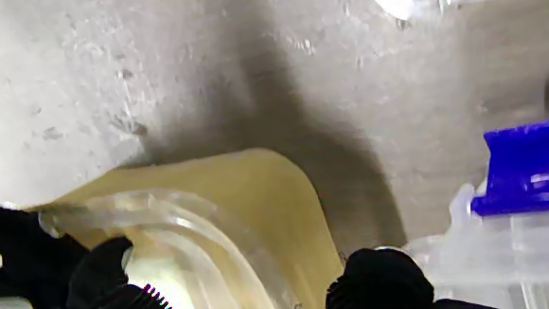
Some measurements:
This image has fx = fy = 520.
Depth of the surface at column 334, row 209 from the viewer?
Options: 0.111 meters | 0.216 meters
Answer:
0.216 meters
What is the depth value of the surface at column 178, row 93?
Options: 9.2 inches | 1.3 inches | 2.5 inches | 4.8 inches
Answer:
9.2 inches
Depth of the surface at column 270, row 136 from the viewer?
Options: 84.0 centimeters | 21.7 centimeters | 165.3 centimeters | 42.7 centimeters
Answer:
21.7 centimeters
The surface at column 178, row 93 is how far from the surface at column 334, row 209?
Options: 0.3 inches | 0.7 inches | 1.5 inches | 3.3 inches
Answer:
3.3 inches
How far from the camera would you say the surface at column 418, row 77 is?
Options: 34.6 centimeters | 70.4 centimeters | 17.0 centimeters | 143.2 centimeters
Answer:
17.0 centimeters
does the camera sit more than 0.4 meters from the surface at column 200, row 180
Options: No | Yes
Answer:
No
